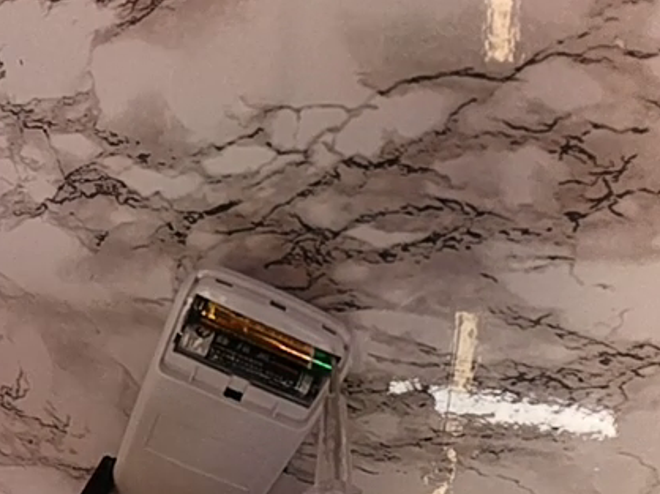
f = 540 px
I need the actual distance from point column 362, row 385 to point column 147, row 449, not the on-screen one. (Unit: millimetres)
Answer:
Around 75 millimetres
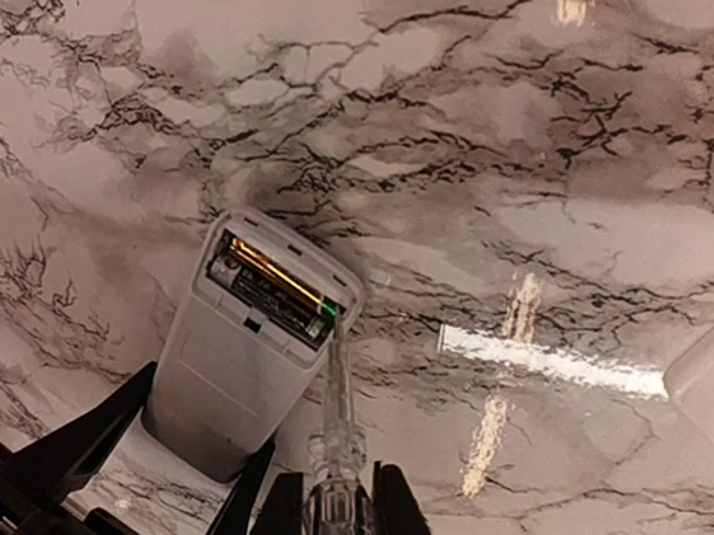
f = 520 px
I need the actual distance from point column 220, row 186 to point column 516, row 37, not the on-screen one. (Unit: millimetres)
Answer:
Around 112 millimetres
